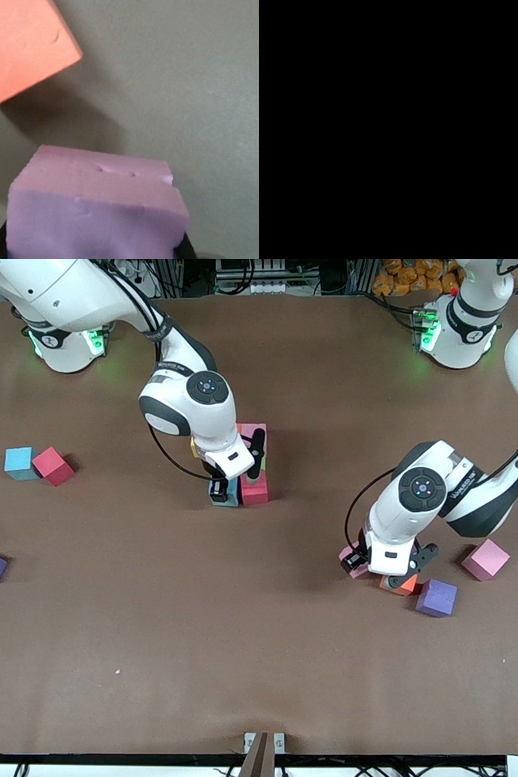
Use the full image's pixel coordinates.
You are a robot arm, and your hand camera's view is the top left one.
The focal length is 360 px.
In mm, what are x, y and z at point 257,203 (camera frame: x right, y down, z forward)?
(82, 47, 237)

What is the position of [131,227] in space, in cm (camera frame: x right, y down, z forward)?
(0.1, 3.3, 12.6)

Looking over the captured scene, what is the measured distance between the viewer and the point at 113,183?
0.455ft

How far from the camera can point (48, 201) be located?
0.402ft

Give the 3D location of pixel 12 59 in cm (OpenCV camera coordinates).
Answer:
(-4.7, -2.8, 14.3)

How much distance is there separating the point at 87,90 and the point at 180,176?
0.255 ft

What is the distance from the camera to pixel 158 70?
209 mm

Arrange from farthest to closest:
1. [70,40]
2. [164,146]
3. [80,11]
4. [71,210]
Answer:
[164,146], [80,11], [70,40], [71,210]

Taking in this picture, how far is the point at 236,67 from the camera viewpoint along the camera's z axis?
0.21 m

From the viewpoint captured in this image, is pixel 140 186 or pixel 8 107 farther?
pixel 8 107

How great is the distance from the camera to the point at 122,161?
0.17m

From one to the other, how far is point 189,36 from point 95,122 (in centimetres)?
7.3

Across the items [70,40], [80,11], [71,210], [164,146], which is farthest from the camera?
[164,146]

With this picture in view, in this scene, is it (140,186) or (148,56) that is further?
(148,56)

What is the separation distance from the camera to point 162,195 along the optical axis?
136mm

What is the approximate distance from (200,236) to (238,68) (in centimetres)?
10.9

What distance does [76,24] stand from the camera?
0.20 metres

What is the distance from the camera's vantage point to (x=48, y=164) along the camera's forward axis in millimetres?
148

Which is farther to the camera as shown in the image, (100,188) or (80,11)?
(80,11)

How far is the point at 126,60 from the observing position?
20.6 centimetres

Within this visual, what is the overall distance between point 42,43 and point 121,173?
6.2cm

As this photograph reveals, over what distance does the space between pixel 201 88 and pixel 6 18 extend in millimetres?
120

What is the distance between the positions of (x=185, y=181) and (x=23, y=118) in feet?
0.34
